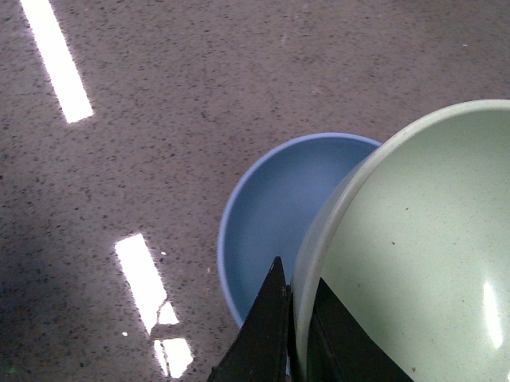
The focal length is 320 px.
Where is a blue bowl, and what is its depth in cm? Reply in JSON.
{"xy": [275, 202], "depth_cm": 20.2}
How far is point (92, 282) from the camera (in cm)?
20.1
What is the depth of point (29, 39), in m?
0.25
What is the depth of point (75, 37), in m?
0.25
